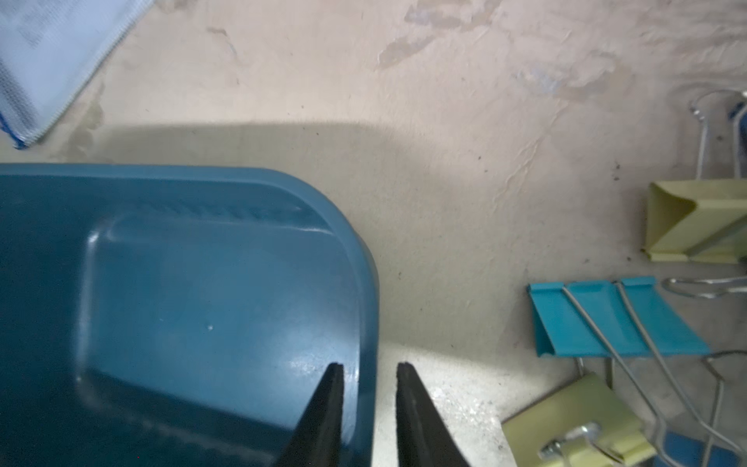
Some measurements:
Relative to the gripper's current aim, how far over and up or down is the binder clips at column 606, row 323, in inches? Roughly is fine.
right: 4, then up: 0
How much left-right adjustment before the fingers are lined up with the storage box at column 182, row 303, in inches? Roughly is fine.
left: 5
With 3.9 inches more along my pointing direction, would I still be short of the storage box at column 182, row 303? Answer yes or no.
No
Along the approach vector, what's the offset from the TCP to the binder clips at column 606, row 323, in inches? Roughly is fine. Leave out the unit.
1
